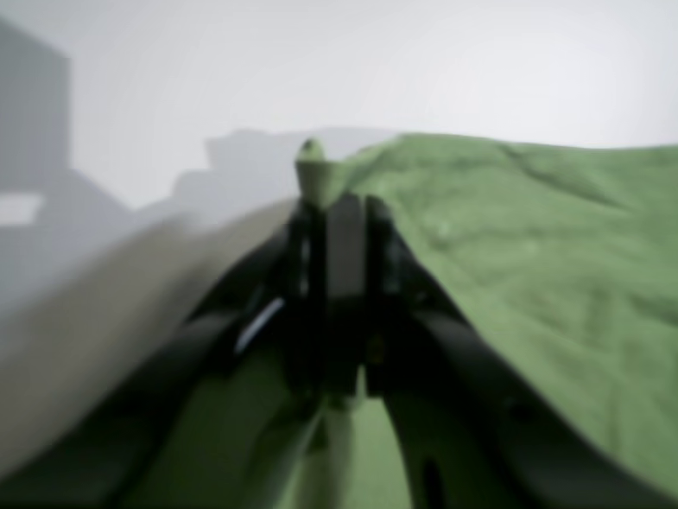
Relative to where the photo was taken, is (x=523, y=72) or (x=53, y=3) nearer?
(x=53, y=3)

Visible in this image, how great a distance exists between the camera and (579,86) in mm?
201

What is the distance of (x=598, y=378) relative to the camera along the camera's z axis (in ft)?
0.571

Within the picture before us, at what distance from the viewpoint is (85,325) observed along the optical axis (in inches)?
5.45

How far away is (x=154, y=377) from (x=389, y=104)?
137 mm

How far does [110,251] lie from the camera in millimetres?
142

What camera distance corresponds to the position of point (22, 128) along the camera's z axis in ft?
0.448

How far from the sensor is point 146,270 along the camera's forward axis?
144 millimetres

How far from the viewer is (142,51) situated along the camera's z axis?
0.484 feet

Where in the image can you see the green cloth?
(640, 276)

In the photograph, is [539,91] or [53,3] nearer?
[53,3]

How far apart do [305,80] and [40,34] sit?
8.1 centimetres

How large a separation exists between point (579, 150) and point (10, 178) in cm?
20.4

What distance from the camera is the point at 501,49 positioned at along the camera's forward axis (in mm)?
192

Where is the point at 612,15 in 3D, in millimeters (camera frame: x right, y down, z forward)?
(124, -108, 213)

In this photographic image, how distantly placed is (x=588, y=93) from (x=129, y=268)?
196 millimetres

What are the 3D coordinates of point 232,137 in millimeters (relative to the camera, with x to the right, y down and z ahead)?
(-35, -38, 155)
